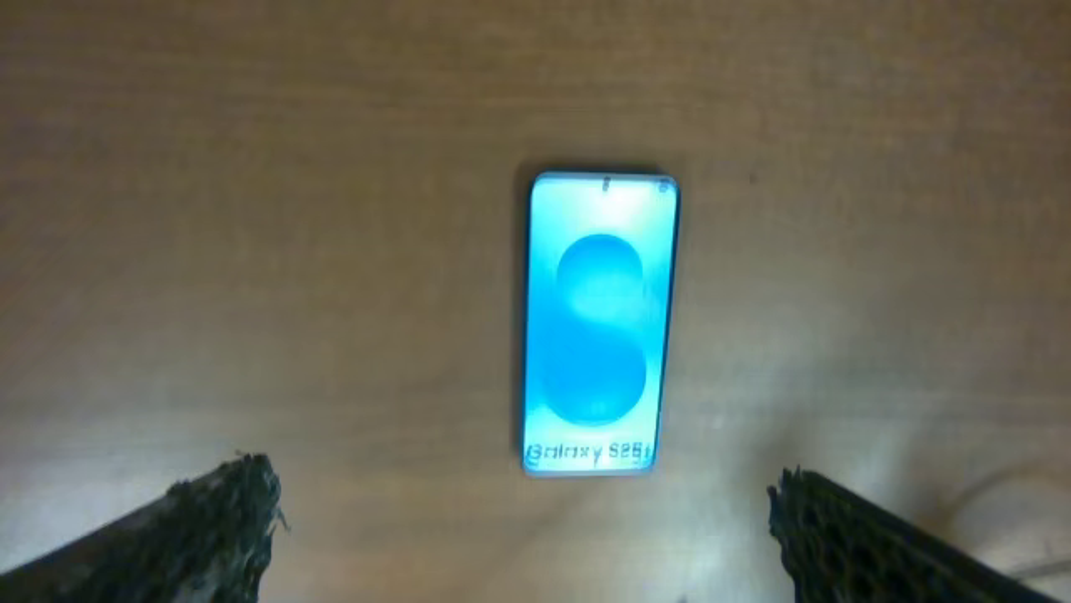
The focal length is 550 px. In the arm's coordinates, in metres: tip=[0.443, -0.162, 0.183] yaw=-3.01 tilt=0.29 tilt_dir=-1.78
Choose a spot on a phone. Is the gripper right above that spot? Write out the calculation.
Phone: at (604, 216)
Spot straight below the gripper: (497, 300)
Error right in the picture ≈ 0.052 m
Error up in the picture ≈ 0.044 m
Picture right, in the arm's axes = (cos(yaw), sin(yaw)) = (cos(-3.01), sin(-3.01)) = (-0.991, -0.131)
Picture up, in the arm's axes = (-sin(yaw), cos(yaw)) = (0.131, -0.991)
Move = error right × picture right + error up × picture up = 0.052 × (-0.991, -0.131) + 0.044 × (0.131, -0.991) = (-0.046, -0.050) m
New position = tip + move = (0.443, -0.162) + (-0.046, -0.050) = (0.397, -0.212) m
Distance to move = √((-0.046)² + (-0.050)²) = 0.068 m
Lined up (within 0.02 m)? 0.068 ≥ 0.02, so no
